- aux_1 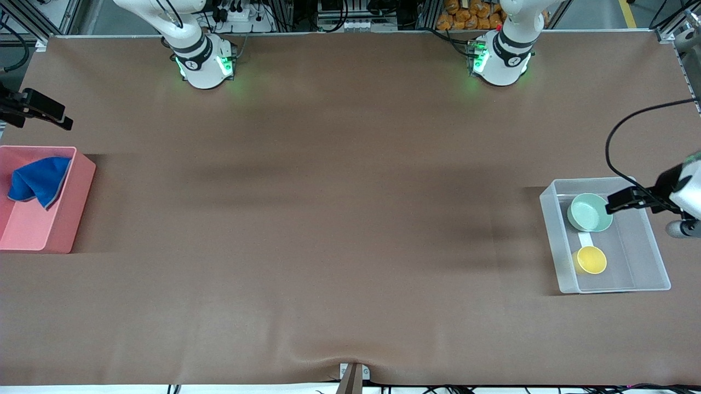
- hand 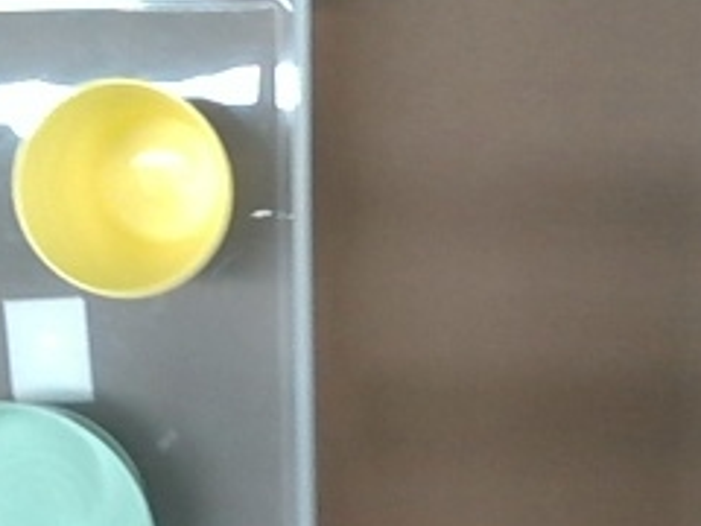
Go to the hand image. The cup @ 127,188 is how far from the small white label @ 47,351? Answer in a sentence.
Between the small white label @ 47,351 and the cup @ 127,188, the distance is 8.3 centimetres.
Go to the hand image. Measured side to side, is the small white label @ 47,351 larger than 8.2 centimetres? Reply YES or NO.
NO.
